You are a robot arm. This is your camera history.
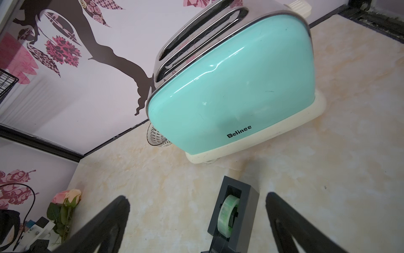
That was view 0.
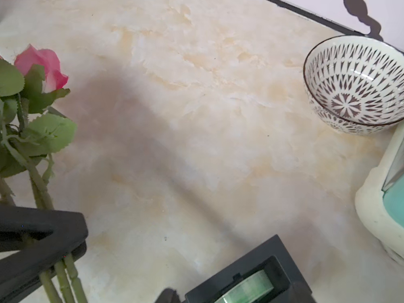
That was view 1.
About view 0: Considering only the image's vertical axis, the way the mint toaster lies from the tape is up.
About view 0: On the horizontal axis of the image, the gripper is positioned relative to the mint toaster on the left.
